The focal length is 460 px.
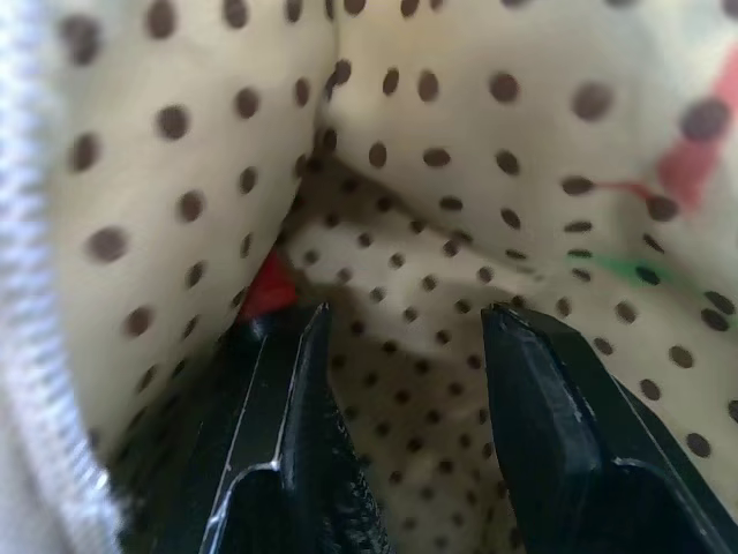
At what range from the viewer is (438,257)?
4.29 inches

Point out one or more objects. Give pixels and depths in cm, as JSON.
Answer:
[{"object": "red marker", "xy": [272, 285], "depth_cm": 8.4}]

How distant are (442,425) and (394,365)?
0.02 m

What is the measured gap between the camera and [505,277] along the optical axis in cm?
11.0

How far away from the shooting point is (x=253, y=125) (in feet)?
0.22

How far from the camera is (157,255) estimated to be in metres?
0.06

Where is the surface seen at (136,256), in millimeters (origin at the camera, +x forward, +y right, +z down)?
(60, -30, -3)

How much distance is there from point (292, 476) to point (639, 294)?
7.7 cm

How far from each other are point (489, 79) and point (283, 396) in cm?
5.5

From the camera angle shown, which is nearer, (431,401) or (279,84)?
(279,84)

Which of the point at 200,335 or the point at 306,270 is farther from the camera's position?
the point at 306,270

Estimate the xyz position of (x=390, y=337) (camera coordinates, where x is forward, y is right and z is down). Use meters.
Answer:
(0.122, 0.007, 0.016)

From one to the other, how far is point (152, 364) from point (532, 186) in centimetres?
6.7

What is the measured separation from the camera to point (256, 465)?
57 mm

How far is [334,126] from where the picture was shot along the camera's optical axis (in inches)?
3.66

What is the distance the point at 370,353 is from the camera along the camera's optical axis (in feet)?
0.41

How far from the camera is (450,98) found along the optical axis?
0.07 m
